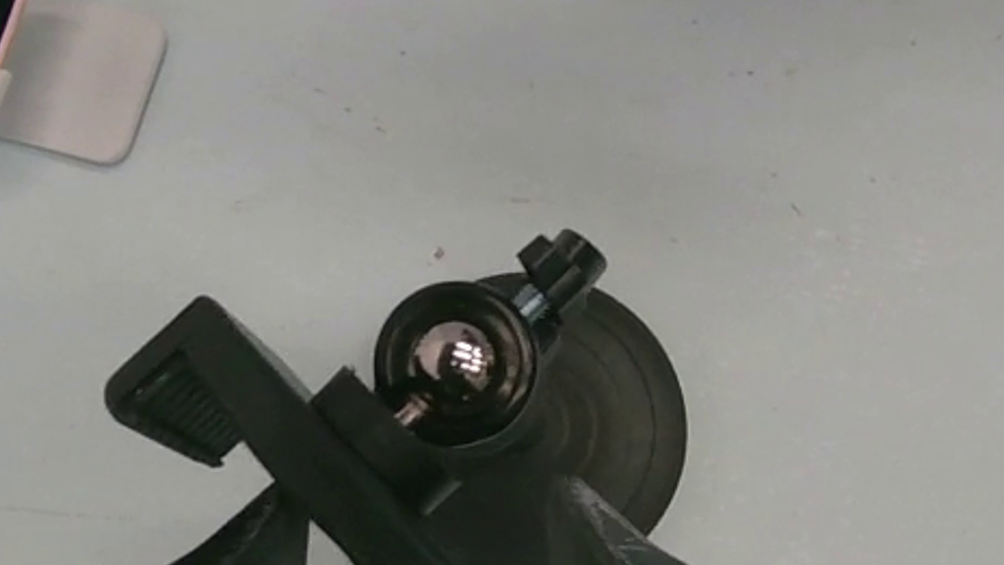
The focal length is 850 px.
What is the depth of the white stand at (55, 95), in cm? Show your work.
Physical span ~ 7.0 cm
Edge pixels: (23, 144), (115, 7)
Span in the image = sqrt((115 - 23)**2 + (144 - 7)**2) = 165 px
Depth = focal length * physical span / span in the image = 850 * 7.0 / 165 = 36.1 cm
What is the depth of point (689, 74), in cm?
31.3
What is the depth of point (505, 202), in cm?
32.1
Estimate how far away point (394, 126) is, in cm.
33.3
